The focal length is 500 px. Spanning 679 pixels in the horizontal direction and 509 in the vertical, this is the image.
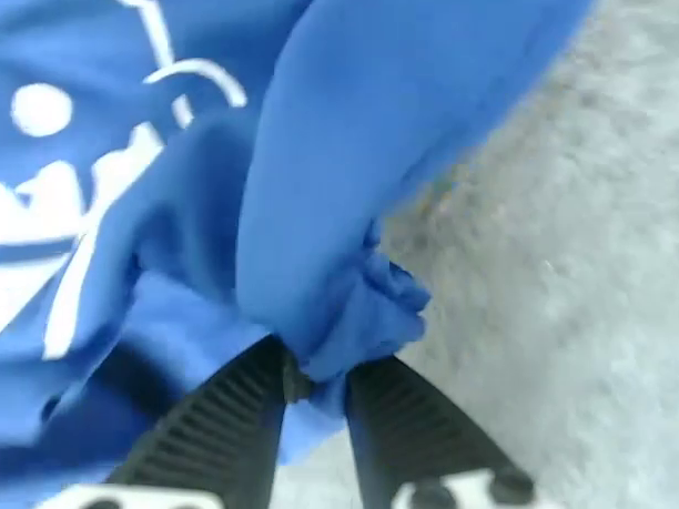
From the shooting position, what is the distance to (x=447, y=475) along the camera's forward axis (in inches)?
3.16

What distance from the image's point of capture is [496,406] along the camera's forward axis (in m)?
0.186

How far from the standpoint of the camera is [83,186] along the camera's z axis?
14.8 cm

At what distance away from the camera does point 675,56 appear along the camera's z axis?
143 millimetres

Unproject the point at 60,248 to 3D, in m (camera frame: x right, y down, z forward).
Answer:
(-0.085, -0.002, 0.154)

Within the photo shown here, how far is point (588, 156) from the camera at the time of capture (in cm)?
15.4

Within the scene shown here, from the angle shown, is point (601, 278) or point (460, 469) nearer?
point (460, 469)

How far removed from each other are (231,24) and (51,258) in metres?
0.089

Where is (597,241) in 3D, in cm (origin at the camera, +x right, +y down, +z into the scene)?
(8.4, -0.4, 16.3)

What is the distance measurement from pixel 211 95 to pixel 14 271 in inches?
3.27

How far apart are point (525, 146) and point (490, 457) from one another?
101 millimetres

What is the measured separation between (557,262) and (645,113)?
2.02 inches

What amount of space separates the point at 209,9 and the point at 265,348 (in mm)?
88

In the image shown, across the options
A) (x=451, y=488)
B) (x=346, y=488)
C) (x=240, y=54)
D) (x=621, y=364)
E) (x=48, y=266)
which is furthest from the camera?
(x=346, y=488)

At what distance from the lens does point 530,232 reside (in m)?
0.163

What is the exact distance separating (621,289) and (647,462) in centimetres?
7.6

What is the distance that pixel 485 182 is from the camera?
0.157 metres

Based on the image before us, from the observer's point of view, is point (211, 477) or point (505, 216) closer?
point (211, 477)

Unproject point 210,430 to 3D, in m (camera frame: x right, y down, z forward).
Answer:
(-0.024, 0.032, 0.093)

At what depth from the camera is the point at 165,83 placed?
0.138 meters

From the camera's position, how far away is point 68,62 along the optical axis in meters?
0.136

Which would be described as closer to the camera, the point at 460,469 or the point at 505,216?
the point at 460,469

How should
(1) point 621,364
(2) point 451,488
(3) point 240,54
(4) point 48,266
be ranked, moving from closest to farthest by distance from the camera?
(2) point 451,488 < (3) point 240,54 < (4) point 48,266 < (1) point 621,364
